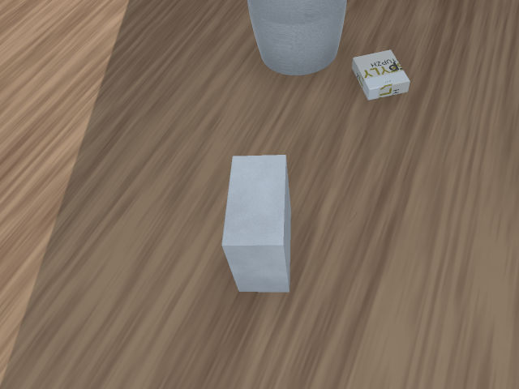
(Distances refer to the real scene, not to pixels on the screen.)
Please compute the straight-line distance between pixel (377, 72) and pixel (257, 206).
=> 239mm
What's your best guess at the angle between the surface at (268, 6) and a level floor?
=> 84°
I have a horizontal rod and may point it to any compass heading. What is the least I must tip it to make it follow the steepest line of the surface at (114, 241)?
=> 0°
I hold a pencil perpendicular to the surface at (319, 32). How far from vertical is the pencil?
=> 86°
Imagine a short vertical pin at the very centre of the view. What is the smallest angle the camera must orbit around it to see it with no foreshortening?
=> 54°
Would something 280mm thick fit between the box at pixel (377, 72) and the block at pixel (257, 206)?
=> No
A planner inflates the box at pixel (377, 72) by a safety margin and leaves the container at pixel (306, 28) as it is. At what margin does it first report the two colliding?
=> 23mm
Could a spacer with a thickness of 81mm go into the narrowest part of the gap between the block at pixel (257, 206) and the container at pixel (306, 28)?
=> Yes
